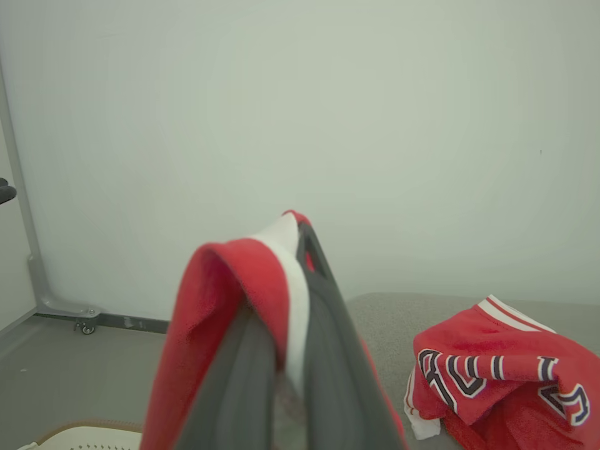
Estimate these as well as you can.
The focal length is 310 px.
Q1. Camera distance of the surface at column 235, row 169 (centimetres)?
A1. 80.0 centimetres.

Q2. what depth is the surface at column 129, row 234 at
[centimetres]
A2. 89.0 centimetres.

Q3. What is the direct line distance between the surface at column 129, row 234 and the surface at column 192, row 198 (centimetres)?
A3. 24.6 centimetres.

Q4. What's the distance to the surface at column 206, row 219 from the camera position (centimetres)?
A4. 84.9 centimetres.

